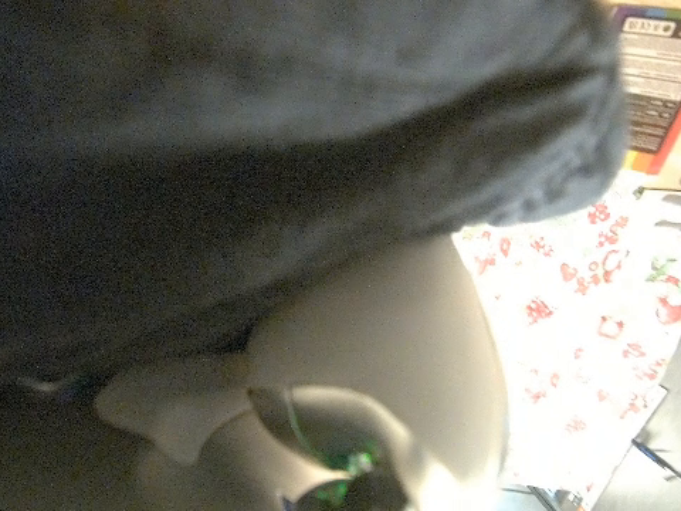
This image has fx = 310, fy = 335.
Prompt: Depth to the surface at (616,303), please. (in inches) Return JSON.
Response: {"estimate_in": 36.5}

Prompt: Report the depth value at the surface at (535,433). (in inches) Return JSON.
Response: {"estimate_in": 38.9}

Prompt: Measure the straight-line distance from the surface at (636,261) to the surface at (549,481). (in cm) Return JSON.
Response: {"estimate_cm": 65.9}

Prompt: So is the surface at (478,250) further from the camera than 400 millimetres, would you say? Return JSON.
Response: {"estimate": true}

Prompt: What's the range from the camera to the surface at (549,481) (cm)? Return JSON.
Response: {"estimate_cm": 106.2}

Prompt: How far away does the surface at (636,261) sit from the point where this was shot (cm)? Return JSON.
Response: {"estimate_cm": 90.6}

